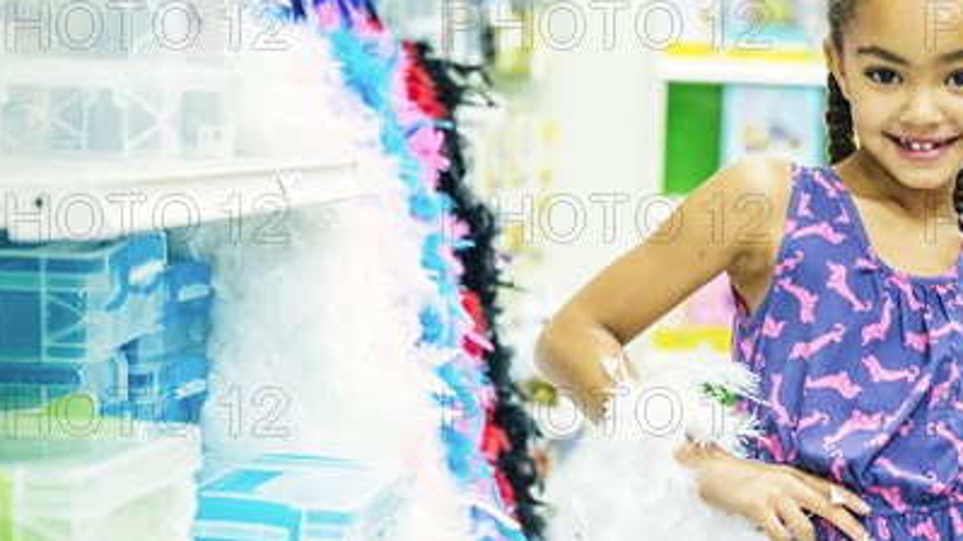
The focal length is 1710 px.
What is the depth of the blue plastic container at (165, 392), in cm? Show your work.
Opposite edges: (127, 388), (208, 388)
Real span ≈ 8.2 cm
Span in the image = 208 − 127 = 81 px
Depth = focal length × real span ÷ span in the image = 1710 × 8.2 ÷ 81 = 173.1 cm
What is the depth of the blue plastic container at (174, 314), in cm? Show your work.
Opposite edges: (197, 260), (137, 370)
Real span ≈ 13.1 cm
Span in the image = √((197 − 137)² + (370 − 260)²) = 125 px
Depth = focal length × real span ÷ span in the image = 1710 × 13.1 ÷ 125 = 179.2 cm
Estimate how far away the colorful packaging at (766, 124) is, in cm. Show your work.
Opposite edges: (721, 126), (823, 126)
Real span ≈ 31.9 cm
Span in the image = 823 − 721 = 102 px
Depth = focal length × real span ÷ span in the image = 1710 × 31.9 ÷ 102 = 534.8 cm
